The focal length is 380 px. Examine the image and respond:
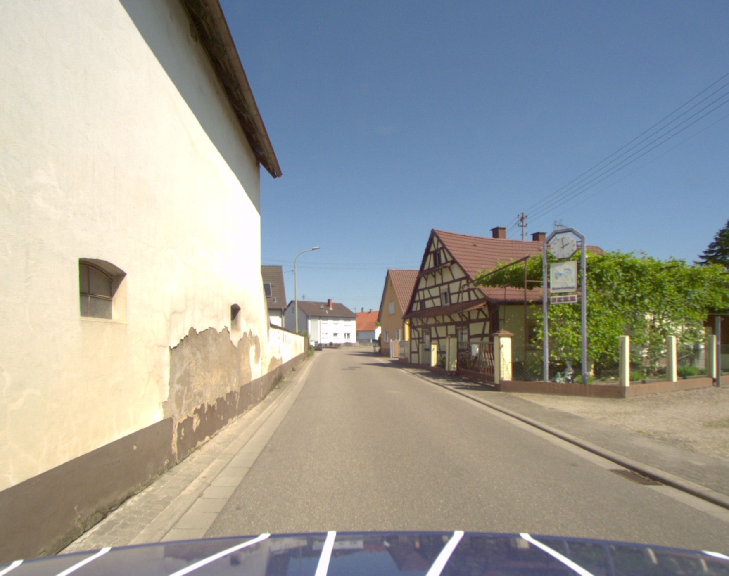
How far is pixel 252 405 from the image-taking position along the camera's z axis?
763 cm

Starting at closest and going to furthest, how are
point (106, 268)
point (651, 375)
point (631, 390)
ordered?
point (106, 268)
point (631, 390)
point (651, 375)

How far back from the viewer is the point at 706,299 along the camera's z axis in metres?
15.0

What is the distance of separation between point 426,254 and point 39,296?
19731mm

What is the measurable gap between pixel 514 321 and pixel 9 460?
1744 cm

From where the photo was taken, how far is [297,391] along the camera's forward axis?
11.8 m

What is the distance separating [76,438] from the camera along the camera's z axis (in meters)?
2.51

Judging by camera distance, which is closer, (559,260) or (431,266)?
(559,260)

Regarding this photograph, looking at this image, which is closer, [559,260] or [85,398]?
[85,398]

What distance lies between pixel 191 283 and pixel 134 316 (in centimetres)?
145

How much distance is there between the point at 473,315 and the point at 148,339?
52.9 feet

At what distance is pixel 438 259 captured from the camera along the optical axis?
2101 cm

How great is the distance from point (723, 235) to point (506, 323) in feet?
154

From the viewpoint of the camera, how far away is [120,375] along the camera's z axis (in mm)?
3096

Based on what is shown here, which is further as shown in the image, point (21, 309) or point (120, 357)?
point (120, 357)

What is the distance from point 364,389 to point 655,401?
7423 millimetres

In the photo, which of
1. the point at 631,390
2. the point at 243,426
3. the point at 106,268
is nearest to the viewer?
the point at 106,268

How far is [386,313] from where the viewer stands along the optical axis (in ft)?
123

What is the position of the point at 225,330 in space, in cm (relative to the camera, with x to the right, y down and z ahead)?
(-238, 73, 616)

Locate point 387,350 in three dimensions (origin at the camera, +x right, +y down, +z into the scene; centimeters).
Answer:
(209, 629, 3677)

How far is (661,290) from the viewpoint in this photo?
45.4ft

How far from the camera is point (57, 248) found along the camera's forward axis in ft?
8.40

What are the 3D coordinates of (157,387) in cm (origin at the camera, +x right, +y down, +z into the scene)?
(-224, 107, 375)
